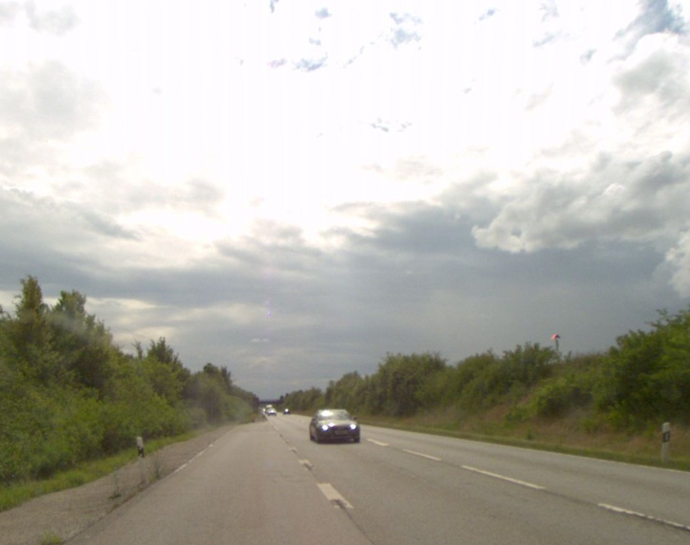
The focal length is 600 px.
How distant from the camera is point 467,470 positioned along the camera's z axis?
14199mm

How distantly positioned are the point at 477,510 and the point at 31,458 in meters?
11.4

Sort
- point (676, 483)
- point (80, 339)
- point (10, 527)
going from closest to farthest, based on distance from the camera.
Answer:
point (10, 527), point (676, 483), point (80, 339)

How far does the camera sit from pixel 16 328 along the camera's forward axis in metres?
24.6

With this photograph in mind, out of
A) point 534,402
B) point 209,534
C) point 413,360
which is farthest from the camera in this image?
point 413,360

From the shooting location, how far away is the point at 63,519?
9371 millimetres

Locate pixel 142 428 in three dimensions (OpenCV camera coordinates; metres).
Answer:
(-9.71, 7.28, 26.47)

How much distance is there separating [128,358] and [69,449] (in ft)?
107

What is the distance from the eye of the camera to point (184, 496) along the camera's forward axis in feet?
35.0

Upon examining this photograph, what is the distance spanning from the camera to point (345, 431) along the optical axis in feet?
86.6

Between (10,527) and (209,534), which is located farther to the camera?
(10,527)

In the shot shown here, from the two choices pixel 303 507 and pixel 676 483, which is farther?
pixel 676 483

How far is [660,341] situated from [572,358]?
1185cm

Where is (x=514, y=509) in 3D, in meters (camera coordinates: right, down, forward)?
(2.57, 3.64, 8.95)

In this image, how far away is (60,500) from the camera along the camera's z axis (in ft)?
39.5

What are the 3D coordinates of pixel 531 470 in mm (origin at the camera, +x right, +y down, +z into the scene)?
(4323, 4692, 13959)

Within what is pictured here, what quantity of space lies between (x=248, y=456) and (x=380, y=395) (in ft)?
158

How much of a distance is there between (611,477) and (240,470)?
8.78m

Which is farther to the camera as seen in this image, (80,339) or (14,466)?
(80,339)

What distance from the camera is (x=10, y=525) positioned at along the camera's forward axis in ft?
29.9

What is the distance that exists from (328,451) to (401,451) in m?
2.64

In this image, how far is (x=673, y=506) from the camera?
9.32 metres

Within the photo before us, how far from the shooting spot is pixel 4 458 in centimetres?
1270
